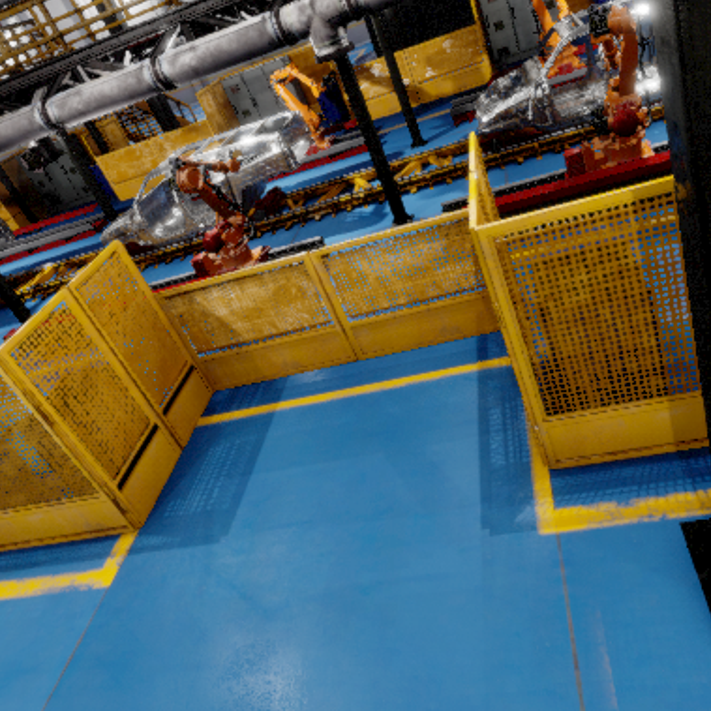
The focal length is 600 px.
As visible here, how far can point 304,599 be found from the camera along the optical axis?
16.2ft

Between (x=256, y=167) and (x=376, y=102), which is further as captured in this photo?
(x=376, y=102)

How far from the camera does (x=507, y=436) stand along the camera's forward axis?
5379 mm

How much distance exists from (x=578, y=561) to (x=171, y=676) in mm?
3094

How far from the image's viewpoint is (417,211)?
996cm

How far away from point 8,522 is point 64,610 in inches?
52.3

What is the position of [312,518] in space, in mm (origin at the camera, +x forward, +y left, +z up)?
(5550, 358, -1384)

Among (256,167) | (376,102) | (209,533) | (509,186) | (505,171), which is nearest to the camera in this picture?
(209,533)

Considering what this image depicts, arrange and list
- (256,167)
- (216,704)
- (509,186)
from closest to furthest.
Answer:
(216,704) → (509,186) → (256,167)

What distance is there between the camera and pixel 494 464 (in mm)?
5202

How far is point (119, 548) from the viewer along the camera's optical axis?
6244 mm

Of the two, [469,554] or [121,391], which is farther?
[121,391]

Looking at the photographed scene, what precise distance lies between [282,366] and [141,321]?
168 cm

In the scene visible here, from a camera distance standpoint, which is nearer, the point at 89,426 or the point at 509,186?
the point at 89,426

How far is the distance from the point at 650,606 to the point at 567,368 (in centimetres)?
155

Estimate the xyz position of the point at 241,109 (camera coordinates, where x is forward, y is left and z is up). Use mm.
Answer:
(17773, 3494, 7586)

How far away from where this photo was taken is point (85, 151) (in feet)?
66.7

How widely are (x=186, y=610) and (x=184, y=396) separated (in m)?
2.61

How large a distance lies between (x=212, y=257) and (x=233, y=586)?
18.2 ft

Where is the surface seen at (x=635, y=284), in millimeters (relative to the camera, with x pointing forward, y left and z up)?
(3793, -1834, 476)

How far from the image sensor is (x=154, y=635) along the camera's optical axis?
5272 mm

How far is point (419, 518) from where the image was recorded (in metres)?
5.09

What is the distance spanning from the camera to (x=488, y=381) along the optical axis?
6.01 metres
